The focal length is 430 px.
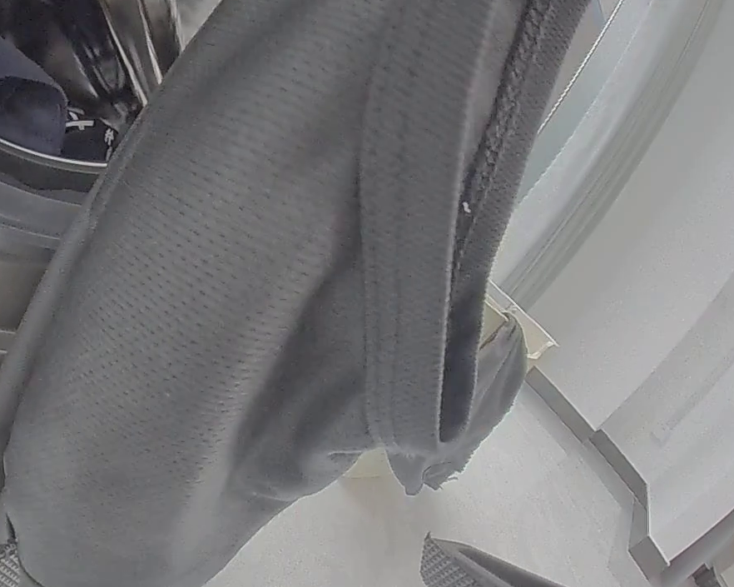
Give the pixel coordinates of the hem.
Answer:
(113, 578)

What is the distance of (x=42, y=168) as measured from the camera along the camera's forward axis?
192 millimetres

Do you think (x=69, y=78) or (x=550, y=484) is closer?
(x=69, y=78)

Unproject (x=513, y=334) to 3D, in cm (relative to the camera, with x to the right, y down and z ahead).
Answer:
(19.5, 5.1, 58.9)

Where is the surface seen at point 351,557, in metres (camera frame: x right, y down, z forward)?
(-0.001, 0.357, 0.543)

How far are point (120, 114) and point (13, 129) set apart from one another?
255 millimetres

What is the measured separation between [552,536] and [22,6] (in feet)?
4.824

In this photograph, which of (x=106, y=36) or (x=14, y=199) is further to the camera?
(x=106, y=36)

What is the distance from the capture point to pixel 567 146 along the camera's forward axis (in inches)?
73.32

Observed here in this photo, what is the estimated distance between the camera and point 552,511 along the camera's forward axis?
1236 millimetres

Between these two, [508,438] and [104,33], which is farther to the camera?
[508,438]

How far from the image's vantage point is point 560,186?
1.889 metres

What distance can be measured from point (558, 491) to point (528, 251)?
1.068 m

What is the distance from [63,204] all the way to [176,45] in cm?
32.4

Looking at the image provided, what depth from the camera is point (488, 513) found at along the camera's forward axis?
0.942 metres

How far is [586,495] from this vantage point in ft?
5.252

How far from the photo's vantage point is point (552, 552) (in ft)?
3.297

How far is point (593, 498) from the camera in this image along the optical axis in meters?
1.654
